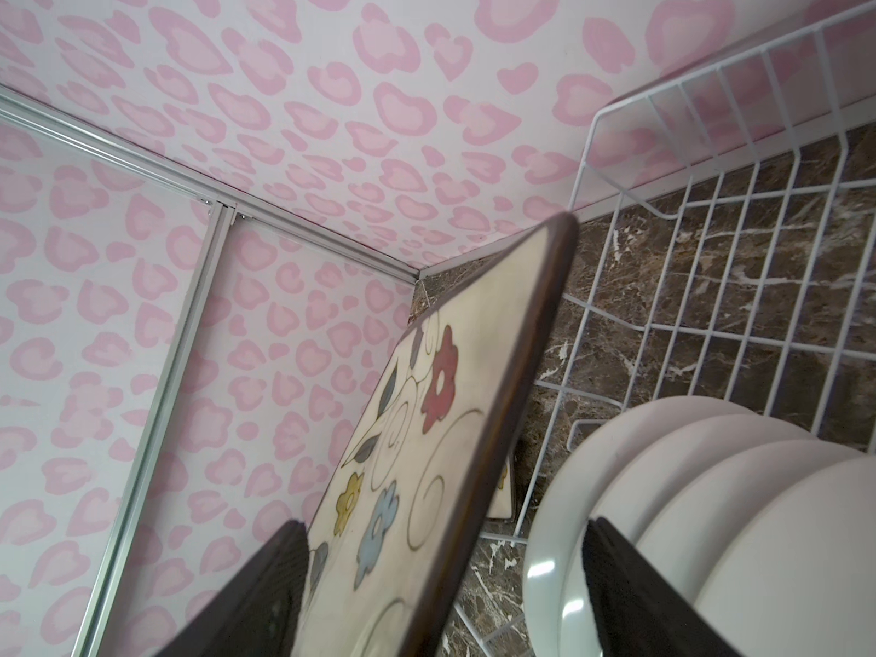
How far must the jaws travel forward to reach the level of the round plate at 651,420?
To be level with the round plate at 651,420, the gripper must still advance 9.3 cm.

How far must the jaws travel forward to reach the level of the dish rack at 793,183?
To be level with the dish rack at 793,183, the gripper must still advance 26.0 cm.

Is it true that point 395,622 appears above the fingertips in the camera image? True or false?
False.

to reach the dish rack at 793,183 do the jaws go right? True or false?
True

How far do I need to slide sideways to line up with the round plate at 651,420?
To line the gripper up with the round plate at 651,420, it needs to move 11.0 cm to the right.

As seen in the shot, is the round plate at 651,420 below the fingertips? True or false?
False.

